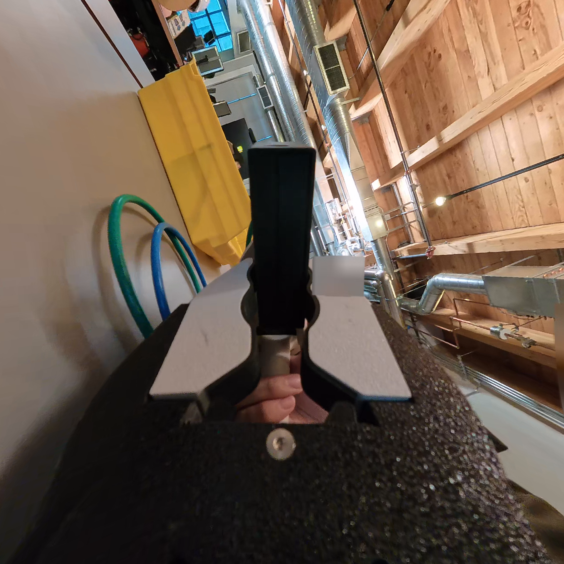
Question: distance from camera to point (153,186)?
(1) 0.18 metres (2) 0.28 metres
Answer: (2) 0.28 metres

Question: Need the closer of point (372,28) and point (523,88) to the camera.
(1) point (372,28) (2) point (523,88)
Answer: (2) point (523,88)

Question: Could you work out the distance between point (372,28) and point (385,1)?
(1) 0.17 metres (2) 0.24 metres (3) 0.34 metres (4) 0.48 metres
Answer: (3) 0.34 metres

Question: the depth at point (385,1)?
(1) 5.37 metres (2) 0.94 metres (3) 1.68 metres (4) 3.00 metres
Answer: (4) 3.00 metres

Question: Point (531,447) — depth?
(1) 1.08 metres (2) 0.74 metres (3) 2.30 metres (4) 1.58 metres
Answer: (3) 2.30 metres

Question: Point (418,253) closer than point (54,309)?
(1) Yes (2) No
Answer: (2) No

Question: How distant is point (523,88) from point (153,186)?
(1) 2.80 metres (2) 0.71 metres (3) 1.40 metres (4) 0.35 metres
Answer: (1) 2.80 metres

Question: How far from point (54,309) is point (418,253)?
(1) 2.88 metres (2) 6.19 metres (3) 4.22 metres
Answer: (3) 4.22 metres

